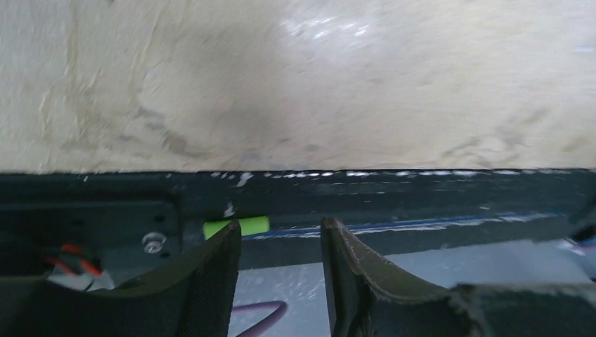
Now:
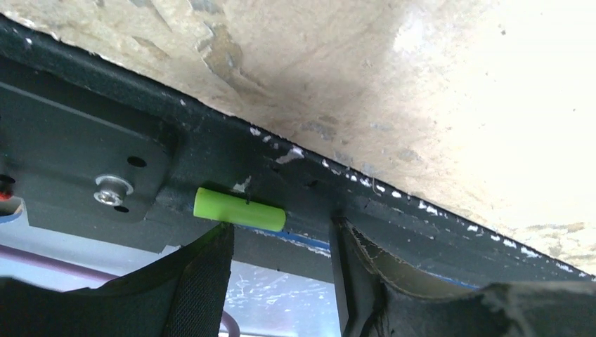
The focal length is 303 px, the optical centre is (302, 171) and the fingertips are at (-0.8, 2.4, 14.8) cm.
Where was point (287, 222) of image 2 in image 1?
[271, 223]
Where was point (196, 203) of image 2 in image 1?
[206, 233]
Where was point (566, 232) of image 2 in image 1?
[473, 147]
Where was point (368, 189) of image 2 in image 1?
[305, 178]
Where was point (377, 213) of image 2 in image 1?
[326, 192]
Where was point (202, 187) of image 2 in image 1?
[206, 221]
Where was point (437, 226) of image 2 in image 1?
[378, 182]
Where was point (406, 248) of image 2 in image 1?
[373, 207]
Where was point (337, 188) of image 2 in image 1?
[286, 186]
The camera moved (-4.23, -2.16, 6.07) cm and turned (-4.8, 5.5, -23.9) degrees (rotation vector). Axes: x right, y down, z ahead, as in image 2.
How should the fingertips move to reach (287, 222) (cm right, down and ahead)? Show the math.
Same point in image 1: (271, 223)
Lens distortion: small
With the camera's turn undone = (271, 223) rotated by (4.8, -5.5, 23.9) degrees = (229, 175)
Disparity in x = 229 - 287 = -58 px
Pixels from centre = 229 - 302 = -73 px
Depth = (focal length * move right - pixels from centre * move ahead) / disparity = (303 * (-4.23) - (-73) * 6.07) / (-58) = (-1281.69 - (-443.11)) / (-58) = -838.58 / (-58) = 14.5 cm
Right of the camera = (x - centre x) * depth / focal length = (287 - 302) * 14.5 / 303 = -0.7 cm
Down from the camera = (y - centre y) * depth / focal length = (222 - 171) * 14.5 / 303 = 2.4 cm
From the fingertips = (right, down, depth) - fingertips = (-0.7, 2.4, 14.5) - (-0.8, 2.4, 14.8) = (0.1, 0.0, -0.3) cm
Between the fingers? yes
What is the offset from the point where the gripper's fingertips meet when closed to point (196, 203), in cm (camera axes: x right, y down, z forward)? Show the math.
Same point in image 1: (206, 233)
Lens distortion: small
With the camera's turn undone = (206, 233) rotated by (4.8, -5.5, 23.9) degrees = (162, 158)
Disparity in y = 158 - 203 = -45 px
Pixels from centre = 158 - 171 = -13 px
Depth = (focal length * move down - pixels from centre * move ahead) / disparity = (303 * (-2.16) - (-13) * 6.07) / (-45) = (-654.48 - (-78.91)) / (-45) = -575.57 / (-45) = 12.8 cm
Right of the camera = (x - centre x) * depth / focal length = (196 - 302) * 12.8 / 303 = -4.5 cm
Down from the camera = (y - centre y) * depth / focal length = (203 - 171) * 12.8 / 303 = 1.4 cm
From the fingertips = (right, down, depth) - fingertips = (-4.5, 1.4, 12.8) - (-0.8, 2.4, 14.8) = (-3.7, -1.0, -2.0) cm
Between the fingers? no
